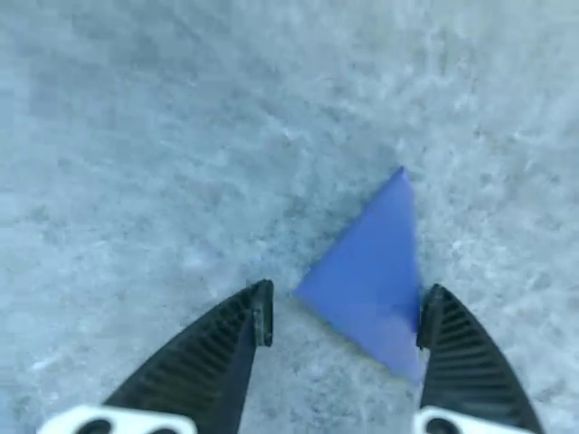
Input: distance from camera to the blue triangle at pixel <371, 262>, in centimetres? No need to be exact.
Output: 11
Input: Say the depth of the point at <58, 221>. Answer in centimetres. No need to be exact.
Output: 13
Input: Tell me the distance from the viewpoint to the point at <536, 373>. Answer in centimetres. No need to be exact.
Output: 12
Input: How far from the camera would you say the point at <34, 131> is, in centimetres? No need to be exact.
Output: 12
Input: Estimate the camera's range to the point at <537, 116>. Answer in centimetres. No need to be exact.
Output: 11
